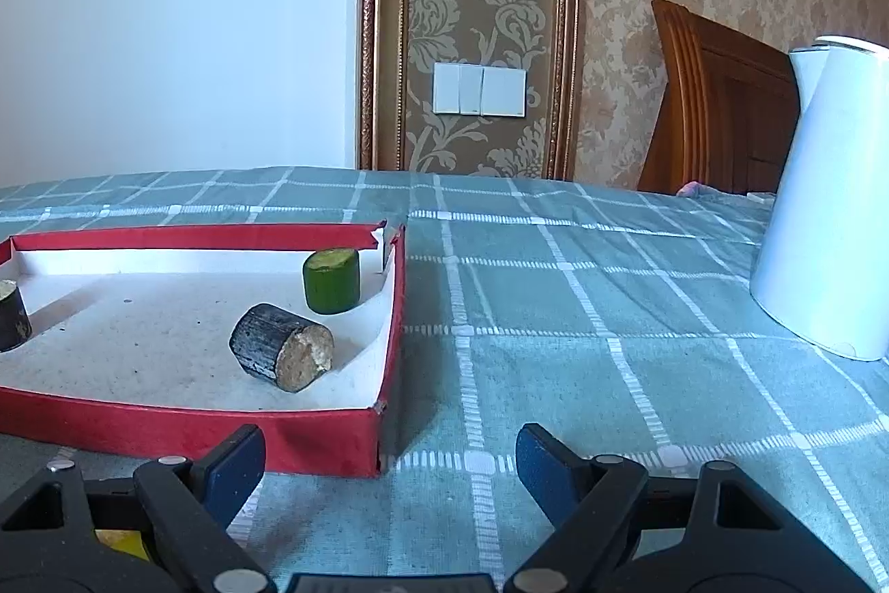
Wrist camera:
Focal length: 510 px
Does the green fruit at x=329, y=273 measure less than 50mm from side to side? Yes
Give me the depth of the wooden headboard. It's about 891mm away.
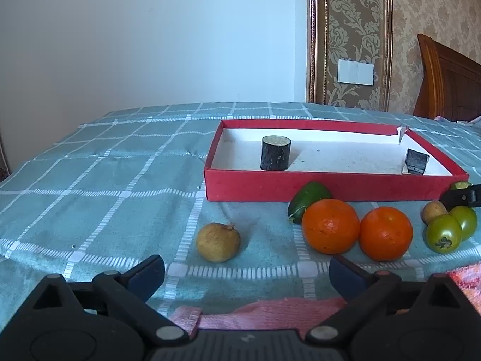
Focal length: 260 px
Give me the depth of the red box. It's about 382mm away.
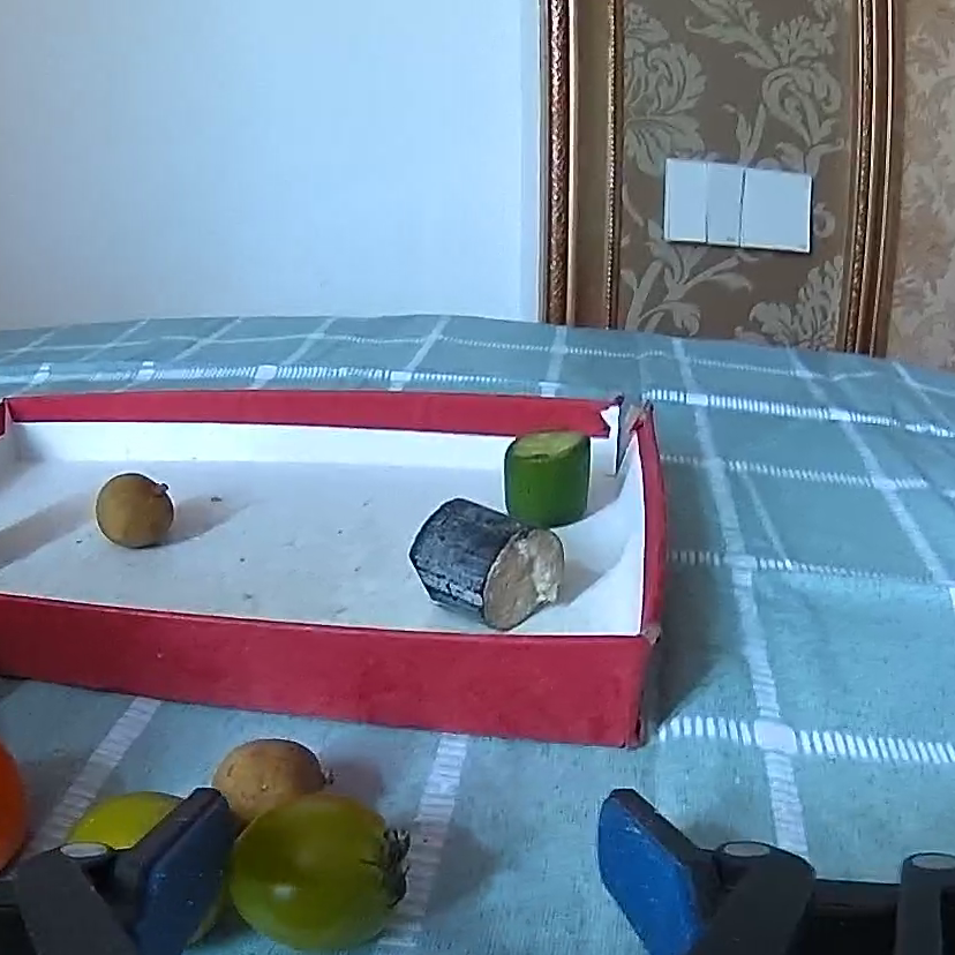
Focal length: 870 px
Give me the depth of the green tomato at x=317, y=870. It's about 156mm away.
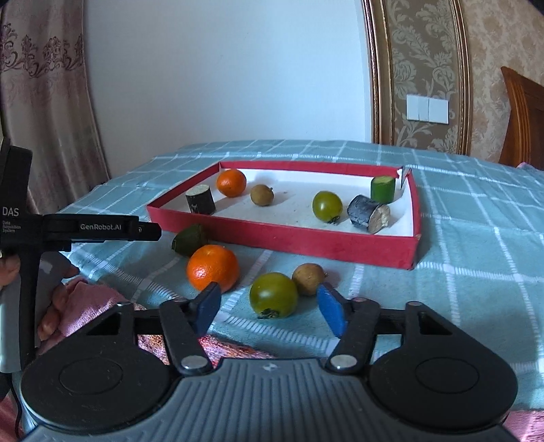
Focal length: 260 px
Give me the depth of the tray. It's about 396mm away.
